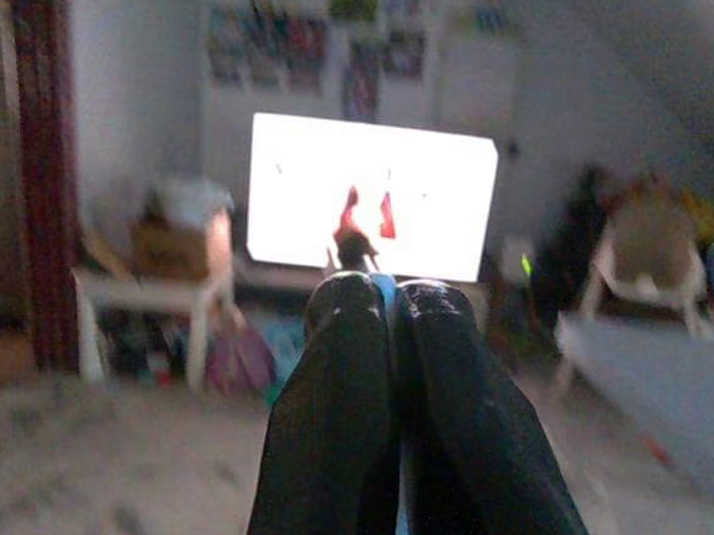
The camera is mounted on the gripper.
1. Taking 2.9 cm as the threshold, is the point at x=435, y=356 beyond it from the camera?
yes
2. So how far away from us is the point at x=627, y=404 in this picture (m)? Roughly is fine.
0.65 m
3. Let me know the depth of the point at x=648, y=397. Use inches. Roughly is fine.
23 in
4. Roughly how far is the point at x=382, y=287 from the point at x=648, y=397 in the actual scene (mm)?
632 mm
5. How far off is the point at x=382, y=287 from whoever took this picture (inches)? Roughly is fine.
4 in
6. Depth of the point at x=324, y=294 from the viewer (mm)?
89 mm
